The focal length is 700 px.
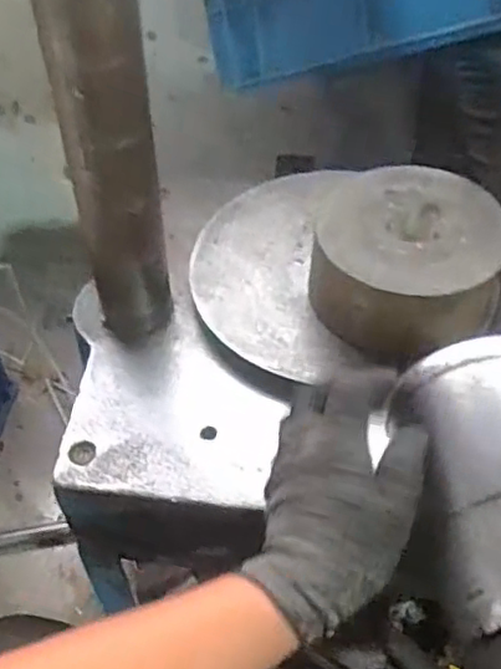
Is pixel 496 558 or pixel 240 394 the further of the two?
pixel 240 394

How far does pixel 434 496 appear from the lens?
0.430 m

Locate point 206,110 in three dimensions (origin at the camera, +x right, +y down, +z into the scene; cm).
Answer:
(-7.2, -34.2, 116.1)

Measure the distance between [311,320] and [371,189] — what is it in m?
0.113

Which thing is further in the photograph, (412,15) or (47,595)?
(47,595)

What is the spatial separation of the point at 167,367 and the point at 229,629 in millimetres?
281

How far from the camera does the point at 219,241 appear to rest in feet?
2.195

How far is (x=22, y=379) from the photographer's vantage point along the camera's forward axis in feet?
3.688

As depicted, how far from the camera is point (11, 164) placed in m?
1.271

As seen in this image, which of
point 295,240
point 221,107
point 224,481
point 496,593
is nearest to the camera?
point 496,593

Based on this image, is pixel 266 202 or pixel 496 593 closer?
pixel 496 593

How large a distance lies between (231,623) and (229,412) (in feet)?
0.741

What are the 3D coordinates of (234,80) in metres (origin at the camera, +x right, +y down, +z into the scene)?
(-0.020, -0.254, 0.767)

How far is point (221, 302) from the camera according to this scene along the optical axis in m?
0.618

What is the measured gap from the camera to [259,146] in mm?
1219

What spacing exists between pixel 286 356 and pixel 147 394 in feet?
0.394

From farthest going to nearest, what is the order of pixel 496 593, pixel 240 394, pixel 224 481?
pixel 240 394 → pixel 224 481 → pixel 496 593

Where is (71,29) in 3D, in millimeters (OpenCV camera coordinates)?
(-108, -178, 441)

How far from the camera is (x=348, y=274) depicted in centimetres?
54.9

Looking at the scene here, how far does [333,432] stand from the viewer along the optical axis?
42.8cm

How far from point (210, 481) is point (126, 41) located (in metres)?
0.302

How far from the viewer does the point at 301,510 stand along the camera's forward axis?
41.0 cm

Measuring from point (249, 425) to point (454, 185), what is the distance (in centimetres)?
25.5
